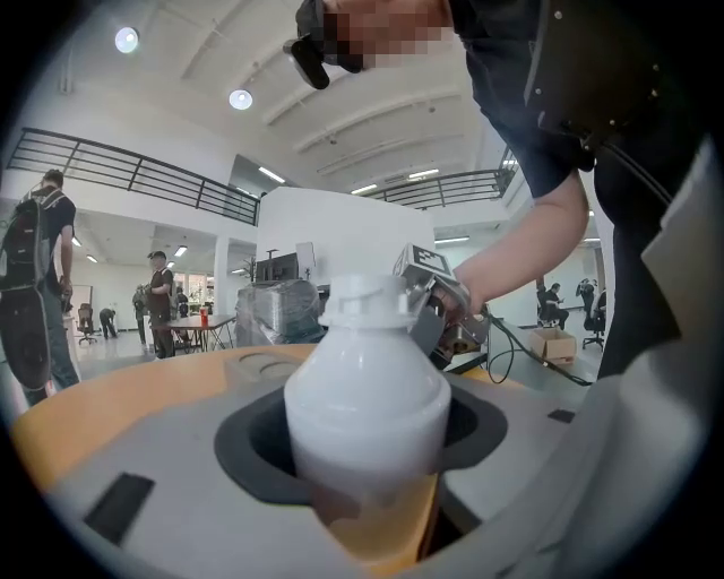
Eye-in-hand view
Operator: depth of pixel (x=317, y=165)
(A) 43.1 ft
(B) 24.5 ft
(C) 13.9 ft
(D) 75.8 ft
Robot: (B)
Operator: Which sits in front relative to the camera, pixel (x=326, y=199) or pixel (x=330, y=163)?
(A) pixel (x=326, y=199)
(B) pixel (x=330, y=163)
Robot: (A)
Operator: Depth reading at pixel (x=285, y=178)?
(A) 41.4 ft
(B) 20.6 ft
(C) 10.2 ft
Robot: (B)
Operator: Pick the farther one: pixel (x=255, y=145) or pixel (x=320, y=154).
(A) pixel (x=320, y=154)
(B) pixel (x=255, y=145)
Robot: (A)
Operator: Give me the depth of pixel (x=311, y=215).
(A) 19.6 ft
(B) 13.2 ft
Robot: (B)
